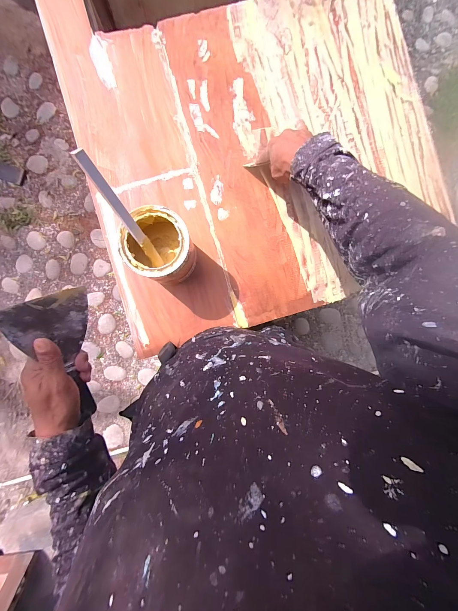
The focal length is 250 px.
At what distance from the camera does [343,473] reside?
0.453 feet

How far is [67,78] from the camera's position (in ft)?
1.700

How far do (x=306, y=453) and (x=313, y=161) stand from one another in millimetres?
365

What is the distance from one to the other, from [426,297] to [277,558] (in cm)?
22.9

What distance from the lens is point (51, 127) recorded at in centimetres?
150.6

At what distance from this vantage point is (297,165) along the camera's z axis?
373 millimetres

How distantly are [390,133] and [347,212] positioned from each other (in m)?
0.372

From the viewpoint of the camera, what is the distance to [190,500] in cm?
16.0

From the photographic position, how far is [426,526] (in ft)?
0.369

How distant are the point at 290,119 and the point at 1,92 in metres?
2.107

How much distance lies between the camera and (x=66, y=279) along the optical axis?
1.465 metres

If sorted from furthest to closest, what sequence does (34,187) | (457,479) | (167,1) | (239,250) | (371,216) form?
(34,187) > (167,1) > (239,250) > (371,216) > (457,479)

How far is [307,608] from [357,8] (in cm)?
90.8

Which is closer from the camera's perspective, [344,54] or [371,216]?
[371,216]

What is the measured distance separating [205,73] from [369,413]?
67.9 cm

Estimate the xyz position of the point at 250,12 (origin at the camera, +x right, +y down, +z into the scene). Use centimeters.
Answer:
(4.6, -62.2, 52.6)

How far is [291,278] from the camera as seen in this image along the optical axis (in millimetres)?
517

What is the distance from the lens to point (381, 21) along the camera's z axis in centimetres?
53.4

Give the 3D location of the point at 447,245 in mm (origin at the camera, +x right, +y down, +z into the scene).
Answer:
(210, -58, 238)

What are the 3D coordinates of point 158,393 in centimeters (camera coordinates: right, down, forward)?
(-8.8, 10.9, 30.9)

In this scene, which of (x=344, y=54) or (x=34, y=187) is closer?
(x=344, y=54)

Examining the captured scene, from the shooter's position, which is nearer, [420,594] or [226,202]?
[420,594]

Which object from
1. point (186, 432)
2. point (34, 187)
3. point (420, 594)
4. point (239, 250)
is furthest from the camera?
point (34, 187)
